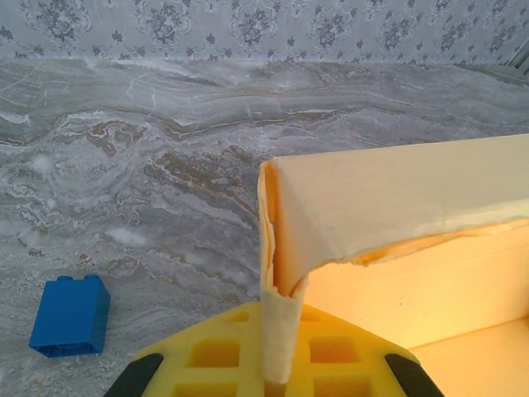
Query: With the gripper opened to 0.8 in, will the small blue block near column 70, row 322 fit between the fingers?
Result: nope
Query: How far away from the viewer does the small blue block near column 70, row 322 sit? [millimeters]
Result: 189
